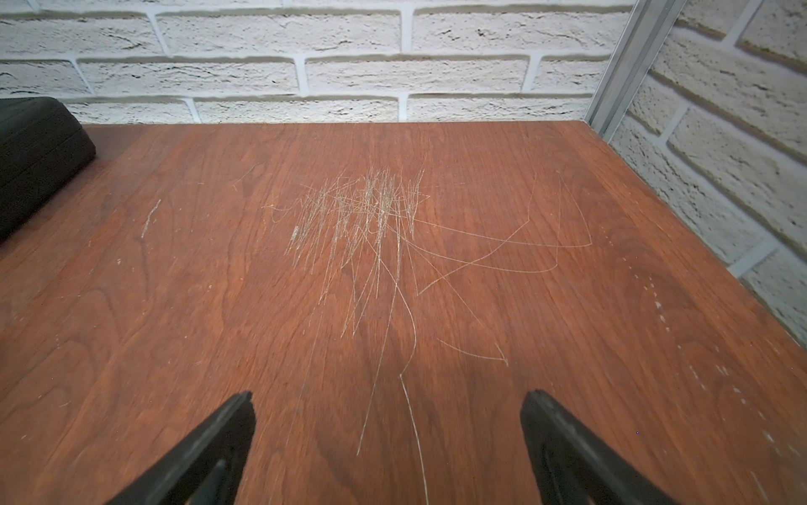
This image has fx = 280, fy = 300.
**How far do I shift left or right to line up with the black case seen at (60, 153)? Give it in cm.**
33.4cm to the left

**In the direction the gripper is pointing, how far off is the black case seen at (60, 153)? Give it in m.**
0.228m

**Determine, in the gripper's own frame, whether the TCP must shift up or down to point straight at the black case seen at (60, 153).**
up

